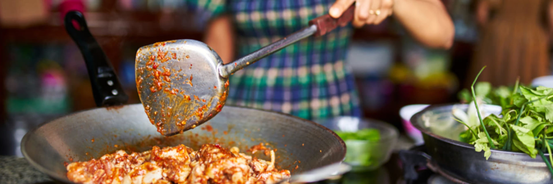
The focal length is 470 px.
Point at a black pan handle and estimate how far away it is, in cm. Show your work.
Position in the image: (95, 63)
Edge pixels: (70, 12), (115, 104)
Size in the image = √((115 − 70)² + (104 − 12)²) = 102 px
True size ≈ 13.6 cm
Depth = focal length × true size ÷ size in the image = 470 × 13.6 ÷ 102 = 62.7 cm
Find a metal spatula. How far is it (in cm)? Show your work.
Position in the image: (199, 76)
Edge pixels: (141, 100), (352, 14)
Size in the image = √((352 − 141)² + (100 − 14)²) = 228 px
True size ≈ 27.8 cm
Depth = focal length × true size ÷ size in the image = 470 × 27.8 ÷ 228 = 57.3 cm
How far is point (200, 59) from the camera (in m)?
0.568
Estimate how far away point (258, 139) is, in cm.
65.1
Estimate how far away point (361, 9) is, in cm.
67.7
